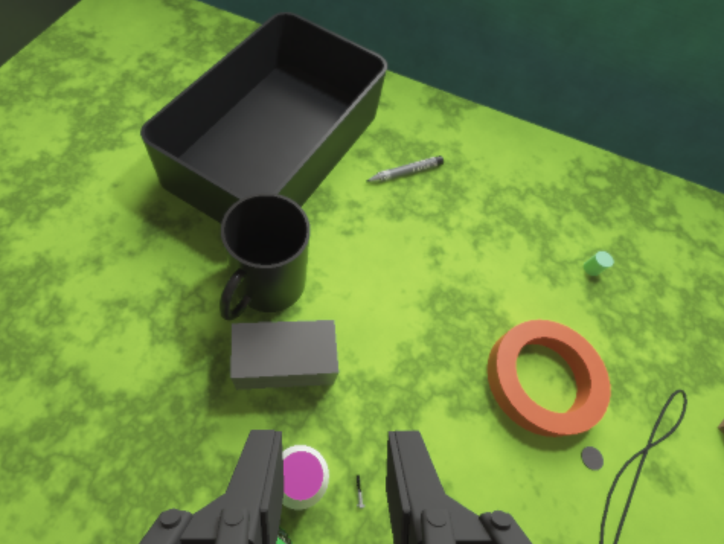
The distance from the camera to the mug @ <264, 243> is 46.7 centimeters.
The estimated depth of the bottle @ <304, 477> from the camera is 28.0 centimeters.
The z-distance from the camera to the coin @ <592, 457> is 43.4 centimeters.
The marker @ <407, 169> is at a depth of 55.3 centimeters.
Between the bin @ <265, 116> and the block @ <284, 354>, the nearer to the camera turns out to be the block.
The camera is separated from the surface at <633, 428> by 45.6 centimeters.
